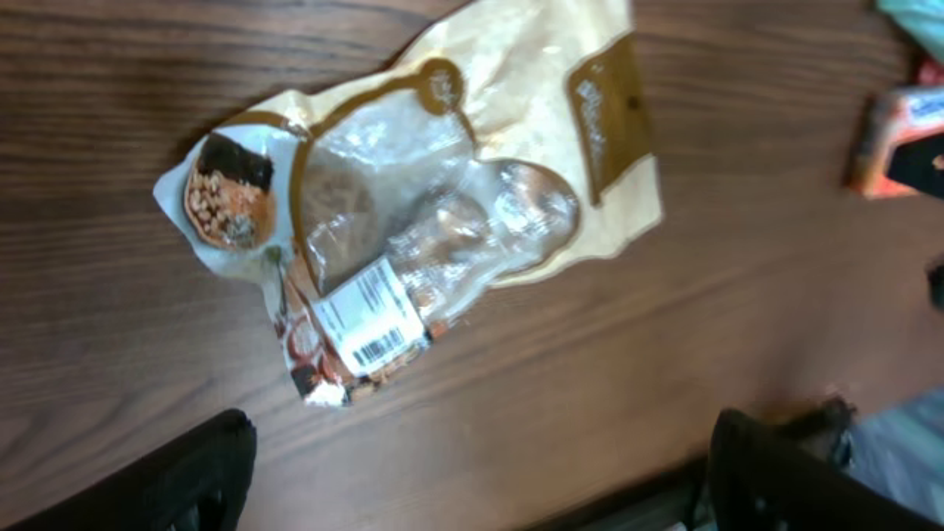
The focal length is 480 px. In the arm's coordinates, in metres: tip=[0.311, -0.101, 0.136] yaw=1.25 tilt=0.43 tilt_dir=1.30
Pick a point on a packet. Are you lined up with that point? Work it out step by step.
Packet: pixel (404, 191)
Spot straight below the gripper: (348, 233)
Gap right in the image: about 0.026 m
Gap up in the image: about 0.013 m
Image right, in the arm's axes = (cos(yaw), sin(yaw)) = (cos(1.25), sin(1.25)) = (0.315, 0.949)
Image up, in the arm's axes = (-sin(yaw), cos(yaw)) = (-0.949, 0.315)
Move = gap right * image right + gap up * image up = 0.026 * (0.315, 0.949) + 0.013 * (-0.949, 0.315) = (-0.004, 0.029) m
New position = tip + move = (0.311, -0.101) + (-0.004, 0.029) = (0.307, -0.072) m
Length of the move = sqrt((-0.004)^2 + 0.029^2) = 0.029 m
Lined up (within 0.02 m)? 0.029 >= 0.02, so no
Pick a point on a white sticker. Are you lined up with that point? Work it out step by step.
White sticker: pixel (369, 316)
Spot straight below the gripper: (348, 233)
Gap right in the image: about 0.004 m
Gap up in the image: about -0.038 m
Image right, in the arm's axes = (cos(yaw), sin(yaw)) = (cos(1.25), sin(1.25)) = (0.315, 0.949)
Image up, in the arm's axes = (-sin(yaw), cos(yaw)) = (-0.949, 0.315)
Move = gap right * image right + gap up * image up = 0.004 * (0.315, 0.949) + (-0.038) * (-0.949, 0.315) = (0.037, -0.008) m
New position = tip + move = (0.311, -0.101) + (0.037, -0.008) = (0.348, -0.109) m
Length of the move = sqrt(0.037^2 + (-0.008)^2) = 0.038 m
Lined up (within 0.02 m)? 0.038 >= 0.02, so no
